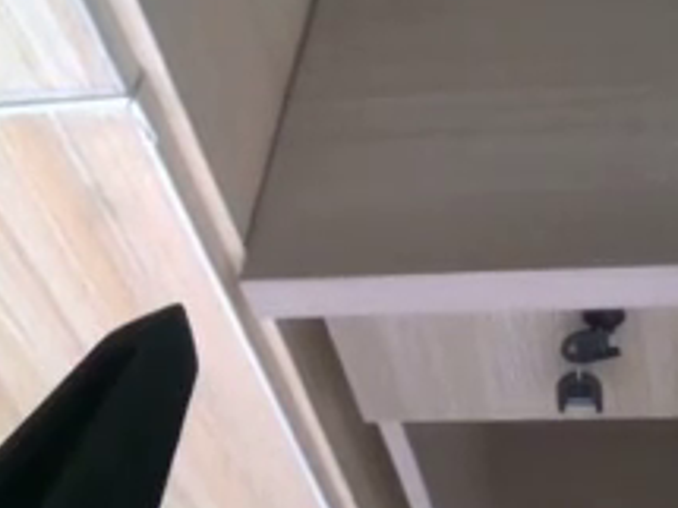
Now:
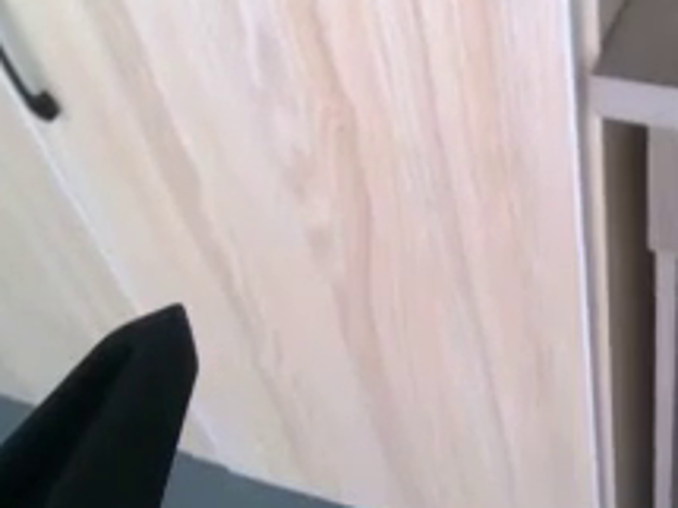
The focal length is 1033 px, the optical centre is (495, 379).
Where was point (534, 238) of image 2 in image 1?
[236, 444]
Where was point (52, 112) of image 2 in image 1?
out of view
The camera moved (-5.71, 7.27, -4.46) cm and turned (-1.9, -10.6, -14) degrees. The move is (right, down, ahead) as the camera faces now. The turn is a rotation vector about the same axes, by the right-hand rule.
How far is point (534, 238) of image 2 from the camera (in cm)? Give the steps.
Match in image 1: (236, 444)
Lens distortion: small
Corrected for the turn = (236, 444) rotated by (1.9, 10.6, 14) degrees = (427, 369)
Parallax in y = 369 - 238 = 131 px
Pixels from centre = 369 - 379 = -10 px
Depth = (focal length × move down - pixels from centre × move ahead) / parallax = (1033 × 7.27 - (-10) × (-4.46)) / 131 = (7509.91 - 44.6) / 131 = 7465.31 / 131 = 57.0 cm
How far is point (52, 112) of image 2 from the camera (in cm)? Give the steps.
Match in image 1: out of view, so can't triangulate
Estimated depth ≈ 60.8 cm
